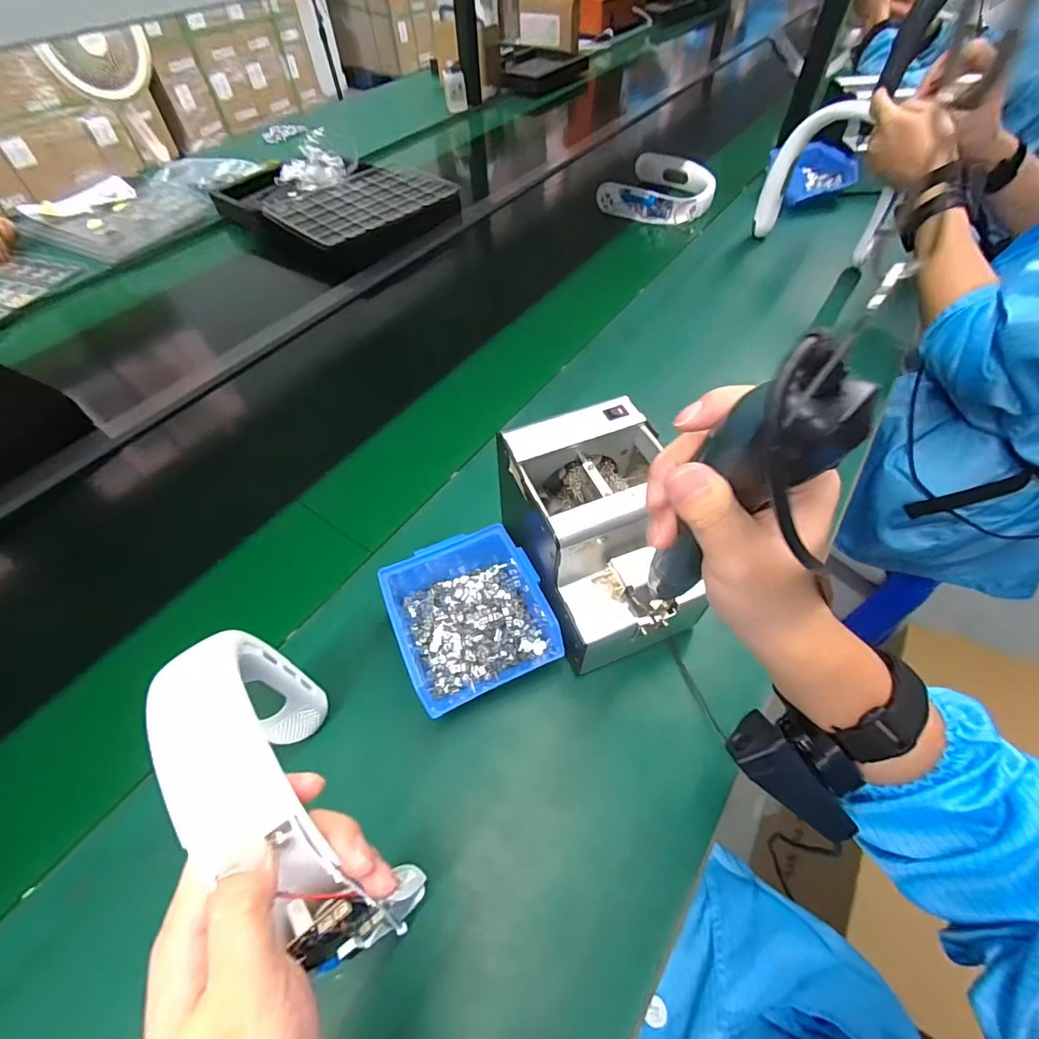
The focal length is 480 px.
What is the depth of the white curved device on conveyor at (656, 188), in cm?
104.9
